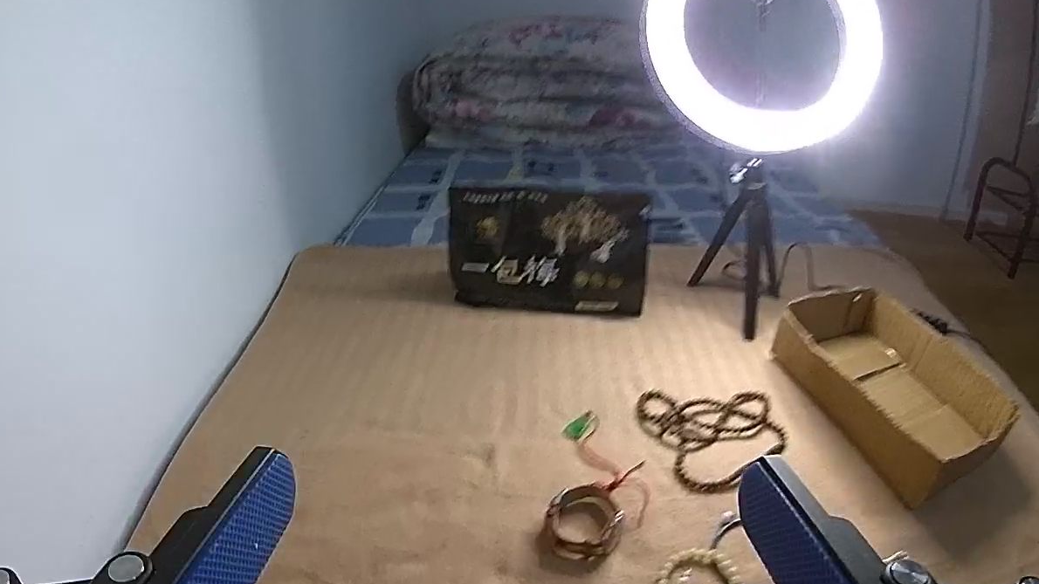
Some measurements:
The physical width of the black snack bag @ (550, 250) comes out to 14.1 cm.
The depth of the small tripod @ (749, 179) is 56.2 cm.
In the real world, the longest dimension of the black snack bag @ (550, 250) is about 23.1 cm.
